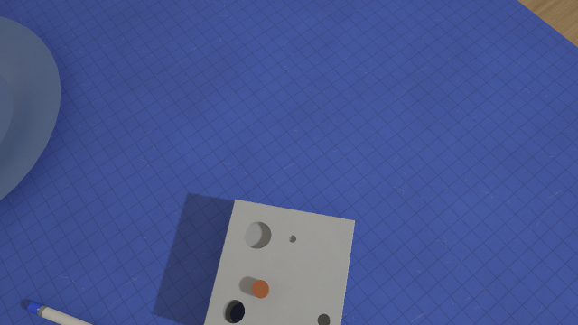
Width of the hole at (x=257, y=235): 2 cm
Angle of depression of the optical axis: 68°
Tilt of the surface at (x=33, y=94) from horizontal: 10°
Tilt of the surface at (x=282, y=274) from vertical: 90°
